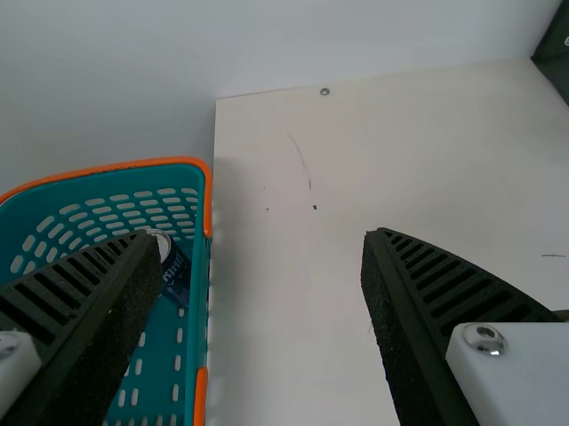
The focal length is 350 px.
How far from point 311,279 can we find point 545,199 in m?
0.285

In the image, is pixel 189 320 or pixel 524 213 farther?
pixel 524 213

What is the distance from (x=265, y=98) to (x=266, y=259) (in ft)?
0.875

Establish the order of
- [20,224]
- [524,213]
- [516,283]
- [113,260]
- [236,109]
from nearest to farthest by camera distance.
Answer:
[113,260] < [516,283] < [524,213] < [20,224] < [236,109]

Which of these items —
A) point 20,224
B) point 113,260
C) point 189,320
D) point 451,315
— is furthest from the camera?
point 20,224

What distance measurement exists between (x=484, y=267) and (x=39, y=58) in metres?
0.615

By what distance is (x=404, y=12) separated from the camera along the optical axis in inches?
17.84

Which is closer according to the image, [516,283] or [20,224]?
[516,283]

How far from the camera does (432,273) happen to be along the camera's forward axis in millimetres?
92

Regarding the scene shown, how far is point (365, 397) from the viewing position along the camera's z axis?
0.312 m

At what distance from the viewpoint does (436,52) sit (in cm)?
50.6

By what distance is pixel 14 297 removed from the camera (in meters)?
0.080

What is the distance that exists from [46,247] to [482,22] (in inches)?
26.18

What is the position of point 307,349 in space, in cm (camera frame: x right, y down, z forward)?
(2.2, 13.9, 33.9)

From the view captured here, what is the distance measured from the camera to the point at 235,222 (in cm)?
42.4

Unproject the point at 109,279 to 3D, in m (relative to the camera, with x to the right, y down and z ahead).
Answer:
(-0.046, 0.019, 0.091)

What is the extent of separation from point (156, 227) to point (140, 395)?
233 mm

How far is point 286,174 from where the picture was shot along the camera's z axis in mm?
454

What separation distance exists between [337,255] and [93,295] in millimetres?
322

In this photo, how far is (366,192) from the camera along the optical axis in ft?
1.400

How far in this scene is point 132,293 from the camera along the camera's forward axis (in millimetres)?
97

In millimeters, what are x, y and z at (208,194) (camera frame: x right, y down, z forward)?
(-81, -14, 370)

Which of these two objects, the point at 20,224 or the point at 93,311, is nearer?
the point at 93,311
